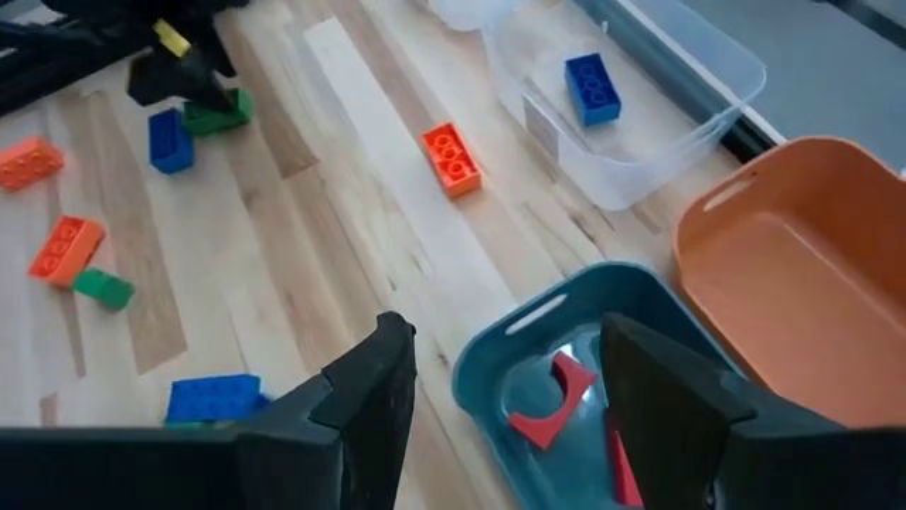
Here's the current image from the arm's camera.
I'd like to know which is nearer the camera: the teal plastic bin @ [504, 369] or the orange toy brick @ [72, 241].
teal plastic bin
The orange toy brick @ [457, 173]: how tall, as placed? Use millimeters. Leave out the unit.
23
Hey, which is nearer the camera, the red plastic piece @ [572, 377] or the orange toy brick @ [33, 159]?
red plastic piece
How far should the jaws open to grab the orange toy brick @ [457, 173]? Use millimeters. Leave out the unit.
33
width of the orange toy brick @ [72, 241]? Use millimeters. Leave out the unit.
41
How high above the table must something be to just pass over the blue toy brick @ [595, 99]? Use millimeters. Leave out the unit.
30
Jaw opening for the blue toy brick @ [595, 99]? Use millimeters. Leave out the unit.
38
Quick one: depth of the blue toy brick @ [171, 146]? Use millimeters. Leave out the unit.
459
